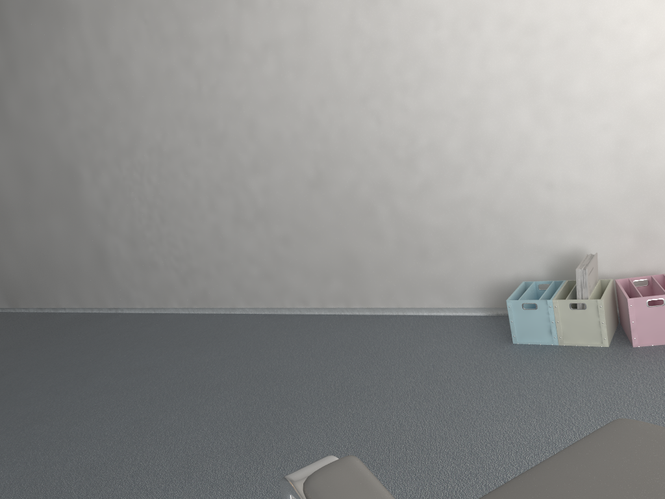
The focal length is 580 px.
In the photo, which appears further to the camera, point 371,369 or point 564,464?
point 371,369

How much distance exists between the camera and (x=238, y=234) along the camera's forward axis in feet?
11.9

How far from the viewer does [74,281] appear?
4874mm

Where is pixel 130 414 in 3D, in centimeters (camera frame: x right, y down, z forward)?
(-89, 73, 255)

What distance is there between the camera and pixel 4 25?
14.4 ft

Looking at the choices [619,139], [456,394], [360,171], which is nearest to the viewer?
[456,394]

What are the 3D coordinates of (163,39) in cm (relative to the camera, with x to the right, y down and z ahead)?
(-103, -128, 352)

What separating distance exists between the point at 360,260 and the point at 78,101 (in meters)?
2.49

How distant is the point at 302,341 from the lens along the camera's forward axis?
301 centimetres

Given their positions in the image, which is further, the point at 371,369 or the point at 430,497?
the point at 371,369

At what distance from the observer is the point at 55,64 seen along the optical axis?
418cm

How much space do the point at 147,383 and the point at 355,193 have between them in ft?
4.73

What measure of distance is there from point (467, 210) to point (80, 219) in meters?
3.21

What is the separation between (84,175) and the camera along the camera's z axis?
14.3ft

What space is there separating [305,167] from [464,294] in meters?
1.10

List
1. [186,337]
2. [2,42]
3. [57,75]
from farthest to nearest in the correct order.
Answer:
1. [2,42]
2. [57,75]
3. [186,337]

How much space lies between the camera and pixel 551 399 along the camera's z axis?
6.31ft

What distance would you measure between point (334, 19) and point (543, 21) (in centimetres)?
101

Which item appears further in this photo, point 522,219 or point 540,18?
point 522,219

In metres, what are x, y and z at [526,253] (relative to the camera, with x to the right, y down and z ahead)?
(0.89, 0.02, 2.63)

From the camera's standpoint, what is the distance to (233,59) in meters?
3.26

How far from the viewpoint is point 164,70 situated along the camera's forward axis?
141 inches

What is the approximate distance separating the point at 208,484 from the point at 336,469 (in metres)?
1.65
